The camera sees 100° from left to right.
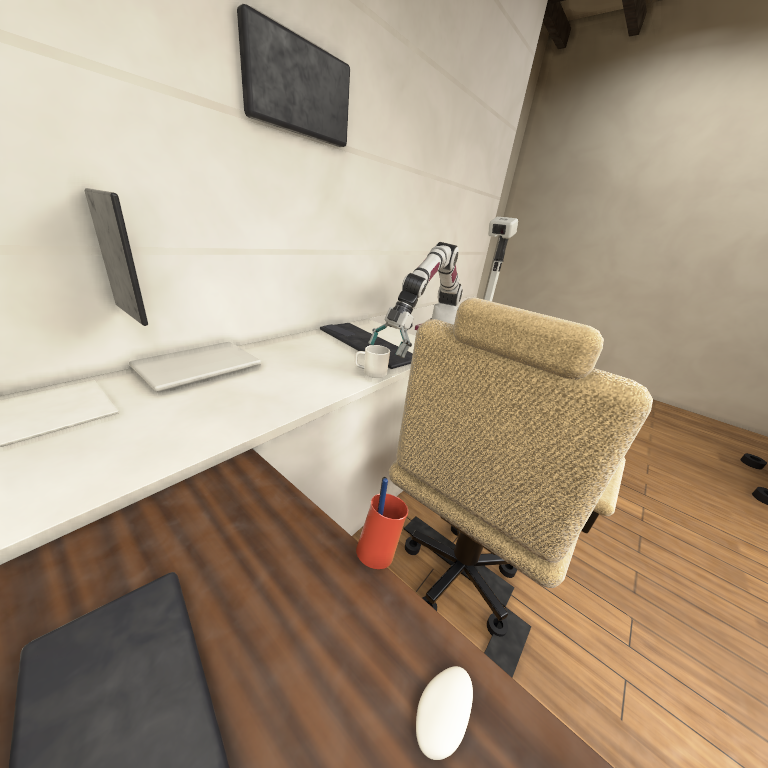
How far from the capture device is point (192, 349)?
1.142 metres

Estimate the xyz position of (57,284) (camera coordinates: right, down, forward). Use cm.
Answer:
(-84.7, -25.8, 82.9)

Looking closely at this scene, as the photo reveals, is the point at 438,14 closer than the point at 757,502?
Yes

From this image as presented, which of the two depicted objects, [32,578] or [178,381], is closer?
[32,578]

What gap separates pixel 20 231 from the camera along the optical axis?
2.461ft

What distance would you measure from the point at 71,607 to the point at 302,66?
58.84 inches

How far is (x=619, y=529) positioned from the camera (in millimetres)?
1664

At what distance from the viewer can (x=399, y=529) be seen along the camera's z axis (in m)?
0.546

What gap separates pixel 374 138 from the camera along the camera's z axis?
4.614 ft

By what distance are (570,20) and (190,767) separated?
15.411 ft

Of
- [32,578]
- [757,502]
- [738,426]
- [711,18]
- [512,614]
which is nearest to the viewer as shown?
[32,578]

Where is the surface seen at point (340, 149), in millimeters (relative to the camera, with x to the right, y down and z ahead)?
(-177, -955, 1301)

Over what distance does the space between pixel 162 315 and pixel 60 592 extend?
80.9 cm

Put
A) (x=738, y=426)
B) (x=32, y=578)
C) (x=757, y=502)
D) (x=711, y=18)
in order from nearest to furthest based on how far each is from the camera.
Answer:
1. (x=32, y=578)
2. (x=757, y=502)
3. (x=711, y=18)
4. (x=738, y=426)

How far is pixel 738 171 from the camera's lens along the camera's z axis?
2.440 m

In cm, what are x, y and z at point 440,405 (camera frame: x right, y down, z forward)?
(14.8, 5.6, 83.5)

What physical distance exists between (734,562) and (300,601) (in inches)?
86.24

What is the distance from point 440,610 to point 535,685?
35.1cm

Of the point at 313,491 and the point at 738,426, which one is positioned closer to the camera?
the point at 313,491

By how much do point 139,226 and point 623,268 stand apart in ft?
12.185

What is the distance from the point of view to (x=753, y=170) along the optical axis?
2.394 metres

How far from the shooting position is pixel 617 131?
2.797 metres

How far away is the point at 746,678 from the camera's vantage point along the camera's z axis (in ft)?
3.704
